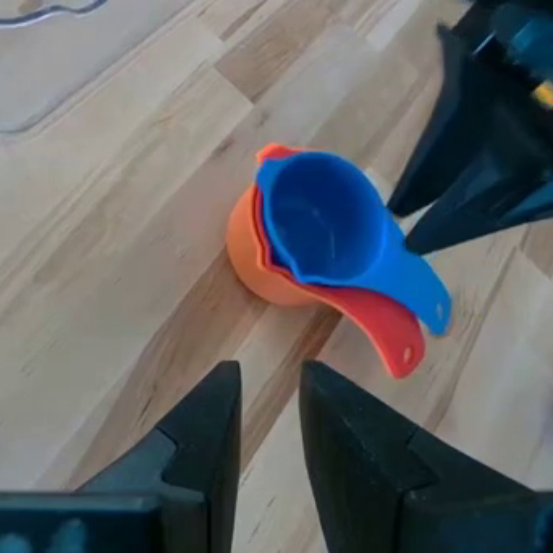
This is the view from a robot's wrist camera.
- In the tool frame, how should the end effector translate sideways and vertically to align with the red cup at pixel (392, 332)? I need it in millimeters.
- right by 79mm, down by 61mm
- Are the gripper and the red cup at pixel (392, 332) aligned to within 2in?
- no
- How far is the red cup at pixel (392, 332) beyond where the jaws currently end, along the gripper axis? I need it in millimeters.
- 166mm
